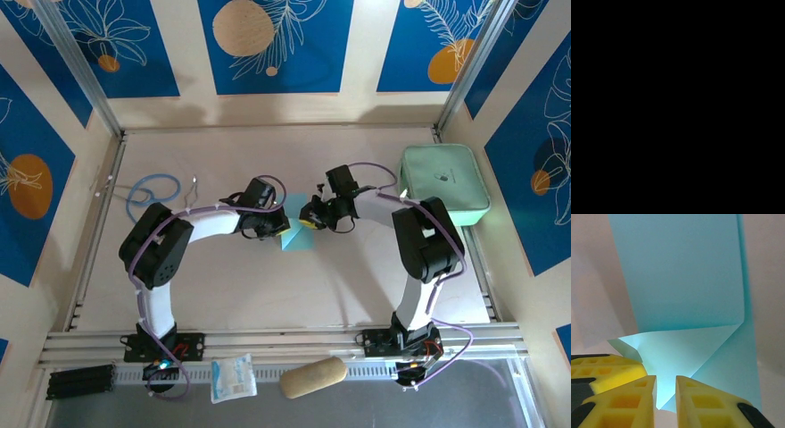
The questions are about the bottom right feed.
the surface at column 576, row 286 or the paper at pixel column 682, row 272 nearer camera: the paper at pixel column 682, row 272
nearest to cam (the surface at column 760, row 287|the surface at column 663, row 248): the surface at column 760, row 287
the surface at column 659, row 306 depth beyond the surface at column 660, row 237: 23 millimeters
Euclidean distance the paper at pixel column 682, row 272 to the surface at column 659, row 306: 35 millimeters
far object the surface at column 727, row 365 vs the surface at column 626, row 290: the surface at column 626, row 290
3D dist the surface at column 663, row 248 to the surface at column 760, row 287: 63 millimeters
